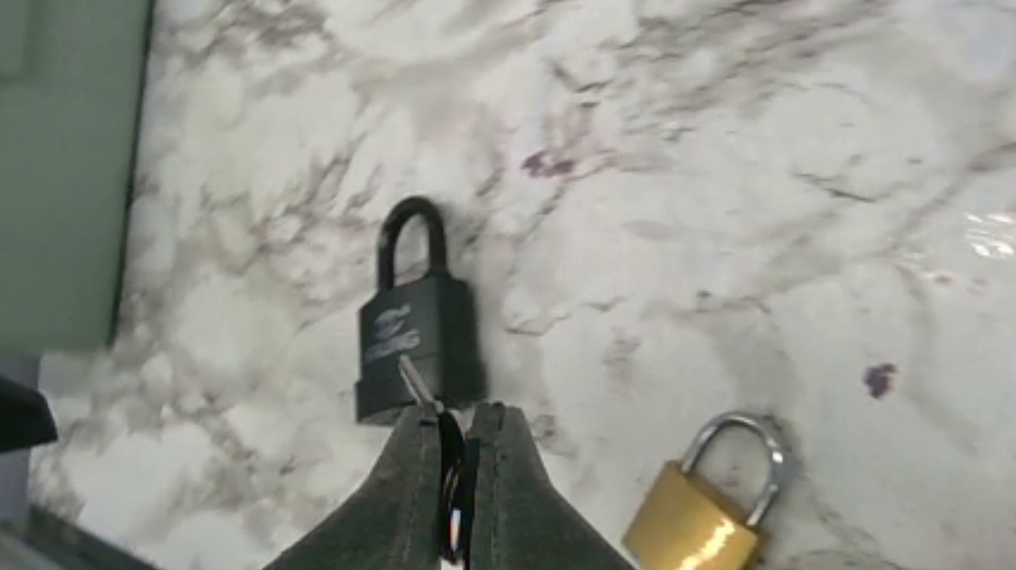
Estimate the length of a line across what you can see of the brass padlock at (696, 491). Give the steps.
Physical size ≈ 3.4 cm
Endpoints: (660, 471), (764, 530)
Size in the image = sqrt((764 - 660)^2 + (530 - 471)^2) = 120 px
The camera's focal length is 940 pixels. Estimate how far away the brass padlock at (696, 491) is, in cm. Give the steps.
Distance from the camera = focal length * physical size / size in the image = 940 * 3.4 / 120 = 26.6 cm
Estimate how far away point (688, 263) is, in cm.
29.3
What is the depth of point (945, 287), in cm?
23.6
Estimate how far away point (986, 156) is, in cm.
23.2
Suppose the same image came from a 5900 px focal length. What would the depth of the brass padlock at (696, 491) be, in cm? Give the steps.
Distance from the camera = focal length * physical size / size in the image = 5900 * 3.4 / 120 = 167.2 cm
